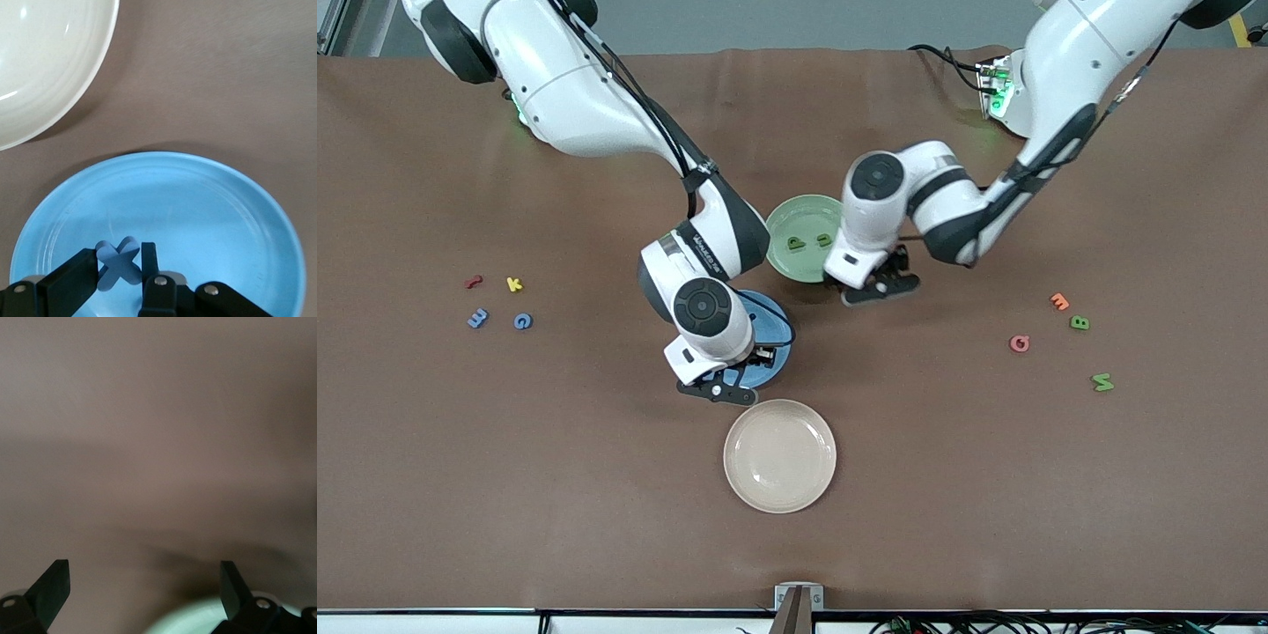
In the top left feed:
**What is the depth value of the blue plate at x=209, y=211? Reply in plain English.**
The depth is 8.3 inches.

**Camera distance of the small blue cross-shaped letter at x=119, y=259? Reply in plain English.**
I'd estimate 5.9 inches.

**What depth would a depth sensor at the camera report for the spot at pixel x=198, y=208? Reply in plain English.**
About 8.3 inches.

